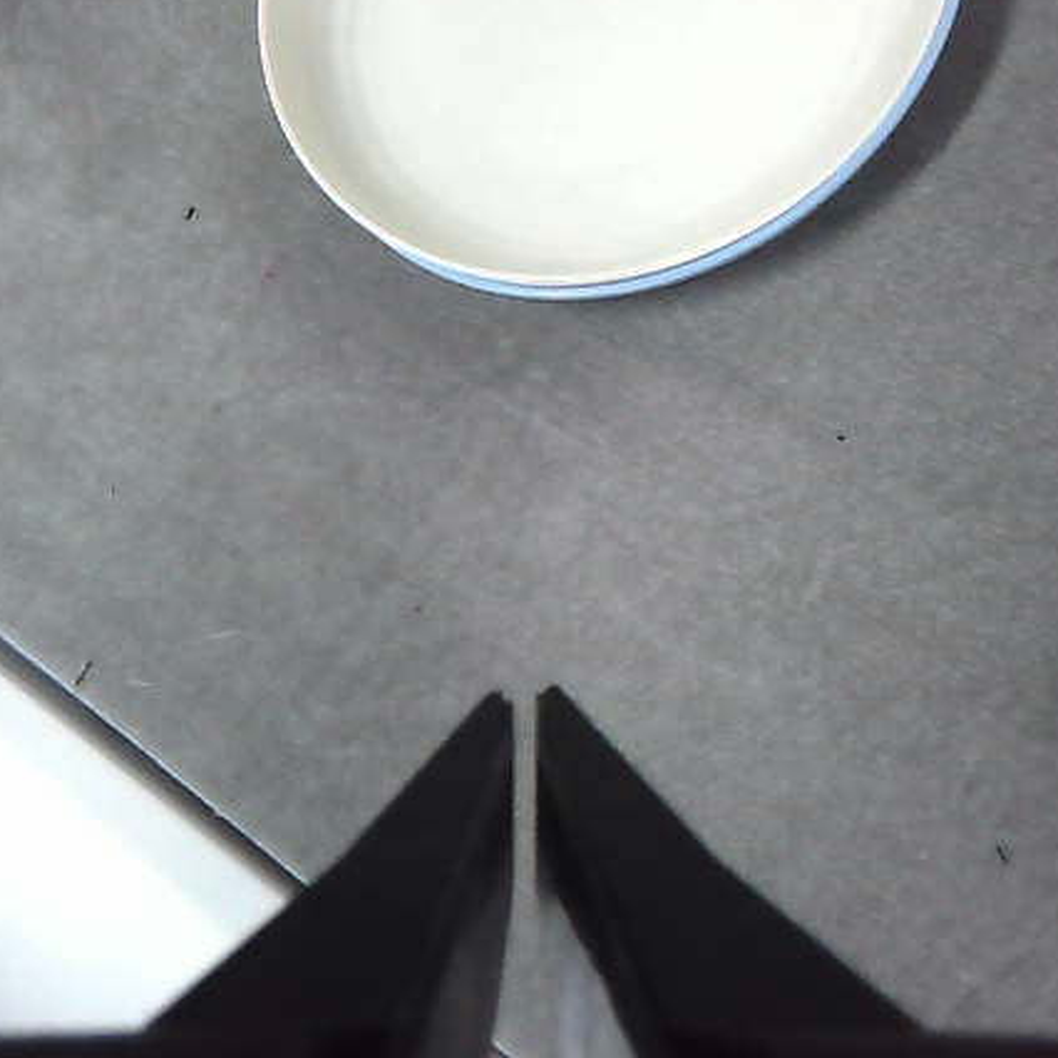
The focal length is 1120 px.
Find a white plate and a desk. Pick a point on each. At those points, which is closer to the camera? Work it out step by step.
White plate: at (599, 53), depth ≈ 34.5 cm
Desk: at (897, 614), depth ≈ 28.0 cm
Depths: 28.0 < 34.5
Answer: desk
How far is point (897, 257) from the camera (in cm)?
30.3
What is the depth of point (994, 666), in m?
0.270
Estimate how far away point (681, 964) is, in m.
0.072
